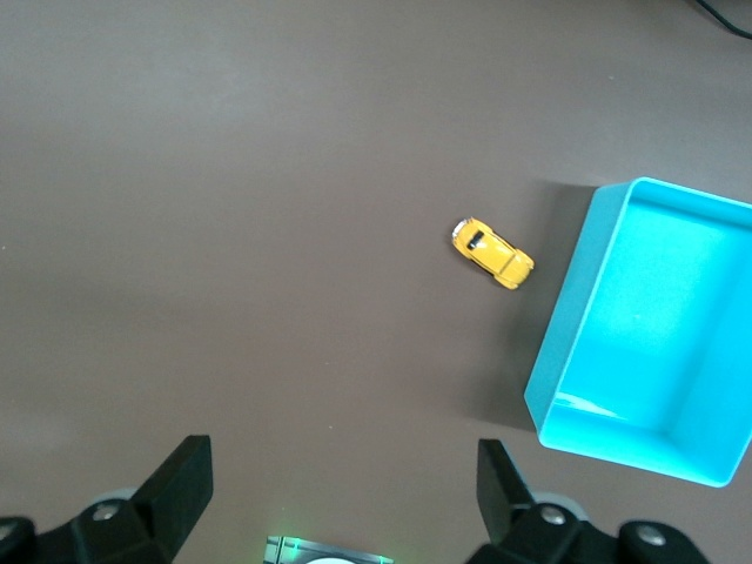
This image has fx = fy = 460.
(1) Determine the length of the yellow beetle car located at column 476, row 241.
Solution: 10.9 centimeters
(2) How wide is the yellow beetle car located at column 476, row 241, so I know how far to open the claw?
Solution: 4.1 centimeters
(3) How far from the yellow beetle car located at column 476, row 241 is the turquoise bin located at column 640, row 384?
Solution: 31.0 centimeters
